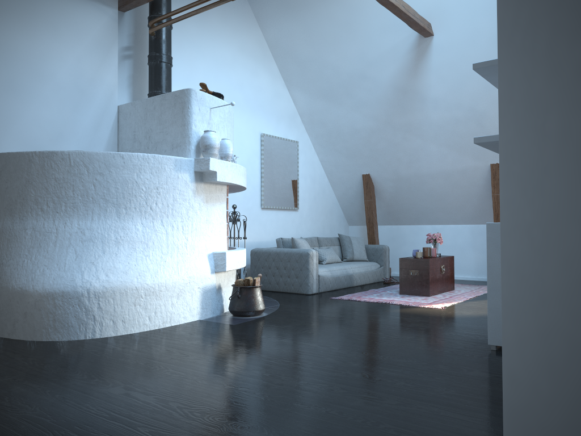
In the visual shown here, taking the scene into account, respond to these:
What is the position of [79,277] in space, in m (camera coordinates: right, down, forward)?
(-1.73, 0.49, 4.12)

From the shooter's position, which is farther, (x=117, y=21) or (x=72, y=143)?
(x=117, y=21)

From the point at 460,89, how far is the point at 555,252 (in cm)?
623

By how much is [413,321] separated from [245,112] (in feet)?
14.2

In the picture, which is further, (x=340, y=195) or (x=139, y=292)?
(x=340, y=195)

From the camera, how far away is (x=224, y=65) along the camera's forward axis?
737cm

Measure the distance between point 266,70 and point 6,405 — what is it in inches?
260

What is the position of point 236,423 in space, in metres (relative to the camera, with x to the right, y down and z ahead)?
(-0.24, 0.93, 2.28)

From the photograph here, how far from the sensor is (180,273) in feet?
15.5

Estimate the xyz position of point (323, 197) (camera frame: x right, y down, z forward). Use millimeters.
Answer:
(608, -375, 9371)

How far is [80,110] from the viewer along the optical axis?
17.6ft

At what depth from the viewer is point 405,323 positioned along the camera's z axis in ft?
15.3

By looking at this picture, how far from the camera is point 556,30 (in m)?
1.43

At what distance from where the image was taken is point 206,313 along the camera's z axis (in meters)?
5.05

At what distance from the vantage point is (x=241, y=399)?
2606 mm

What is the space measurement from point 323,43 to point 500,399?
6257 mm

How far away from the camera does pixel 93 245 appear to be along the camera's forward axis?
4.34 metres

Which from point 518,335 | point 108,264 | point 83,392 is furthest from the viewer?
point 108,264

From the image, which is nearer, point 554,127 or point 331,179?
point 554,127

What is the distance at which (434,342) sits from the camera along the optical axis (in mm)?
3887

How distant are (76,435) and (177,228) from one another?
2.80m

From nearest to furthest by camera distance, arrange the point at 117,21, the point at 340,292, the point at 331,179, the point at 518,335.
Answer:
the point at 518,335 → the point at 117,21 → the point at 340,292 → the point at 331,179

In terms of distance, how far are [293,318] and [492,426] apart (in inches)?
113
